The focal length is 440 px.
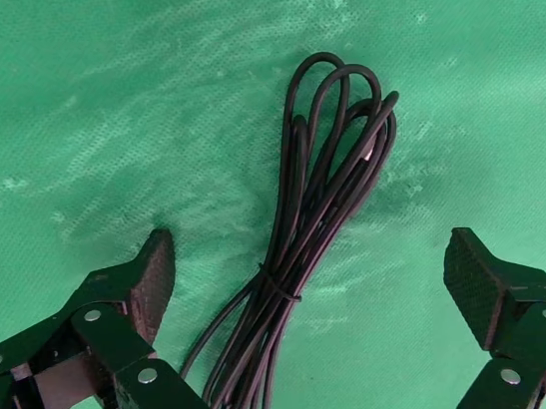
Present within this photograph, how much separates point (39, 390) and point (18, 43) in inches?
4.13

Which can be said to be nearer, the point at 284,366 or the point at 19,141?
the point at 19,141

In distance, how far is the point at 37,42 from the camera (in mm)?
139

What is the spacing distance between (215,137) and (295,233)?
4.5cm

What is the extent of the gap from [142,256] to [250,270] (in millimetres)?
50

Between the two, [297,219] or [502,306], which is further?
[297,219]

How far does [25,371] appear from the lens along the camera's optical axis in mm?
88

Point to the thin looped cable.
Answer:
(307, 248)

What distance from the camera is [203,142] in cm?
15.4

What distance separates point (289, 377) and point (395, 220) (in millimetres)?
80

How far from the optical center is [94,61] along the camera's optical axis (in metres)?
0.142

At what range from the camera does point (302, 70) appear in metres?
0.150

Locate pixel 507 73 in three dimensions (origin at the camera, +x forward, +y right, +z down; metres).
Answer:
(0.166, 0.090, -0.050)

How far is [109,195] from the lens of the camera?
0.153 metres

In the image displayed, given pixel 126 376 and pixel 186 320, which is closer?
pixel 126 376

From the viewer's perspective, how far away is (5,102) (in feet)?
0.463

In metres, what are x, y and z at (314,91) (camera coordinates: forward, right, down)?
(0.156, 0.015, -0.040)

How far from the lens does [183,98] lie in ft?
0.490
